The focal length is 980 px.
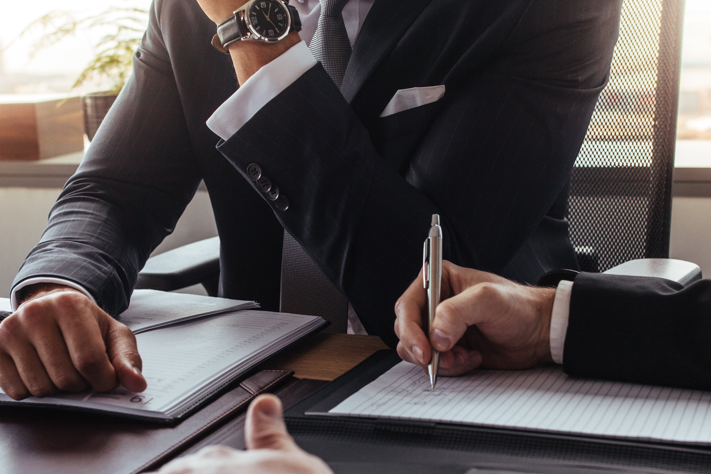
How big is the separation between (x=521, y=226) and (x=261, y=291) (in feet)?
1.67

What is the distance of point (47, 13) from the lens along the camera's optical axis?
271 centimetres

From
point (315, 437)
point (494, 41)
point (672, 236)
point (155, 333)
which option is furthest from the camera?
point (672, 236)

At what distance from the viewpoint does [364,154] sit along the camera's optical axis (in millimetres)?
1189

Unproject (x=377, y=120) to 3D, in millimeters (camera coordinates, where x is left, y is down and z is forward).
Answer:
(-30, -166, 1404)

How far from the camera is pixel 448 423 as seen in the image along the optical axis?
798mm

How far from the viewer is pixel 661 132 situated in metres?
1.63

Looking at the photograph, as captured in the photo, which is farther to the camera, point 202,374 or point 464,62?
point 464,62

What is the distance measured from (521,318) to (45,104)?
197cm

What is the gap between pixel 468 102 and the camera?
4.34 feet

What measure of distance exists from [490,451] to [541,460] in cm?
4

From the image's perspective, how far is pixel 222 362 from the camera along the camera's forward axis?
1.00 meters

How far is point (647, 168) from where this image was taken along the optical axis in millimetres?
1648

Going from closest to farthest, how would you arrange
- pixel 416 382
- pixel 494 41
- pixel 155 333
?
1. pixel 416 382
2. pixel 155 333
3. pixel 494 41

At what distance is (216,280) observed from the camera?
186 cm

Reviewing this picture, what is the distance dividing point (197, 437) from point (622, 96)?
1.10m

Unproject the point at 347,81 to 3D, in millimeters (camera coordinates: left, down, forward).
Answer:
(13, -225, 1425)

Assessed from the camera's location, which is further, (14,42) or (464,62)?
(14,42)

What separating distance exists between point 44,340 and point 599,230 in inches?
41.7

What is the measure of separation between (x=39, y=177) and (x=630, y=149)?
157cm

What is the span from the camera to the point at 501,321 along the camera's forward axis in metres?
0.95

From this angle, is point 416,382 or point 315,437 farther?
point 416,382

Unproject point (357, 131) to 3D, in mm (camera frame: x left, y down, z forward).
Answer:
(-3, -129, 1200)
